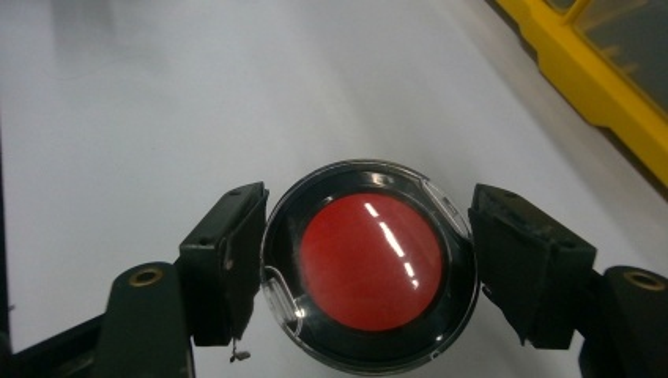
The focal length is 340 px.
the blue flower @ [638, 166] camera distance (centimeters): not in this picture
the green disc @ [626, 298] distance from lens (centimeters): no green disc in this image
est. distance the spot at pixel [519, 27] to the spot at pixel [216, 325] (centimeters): 27.4
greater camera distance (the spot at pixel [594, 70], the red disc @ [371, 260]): spot at pixel [594, 70]
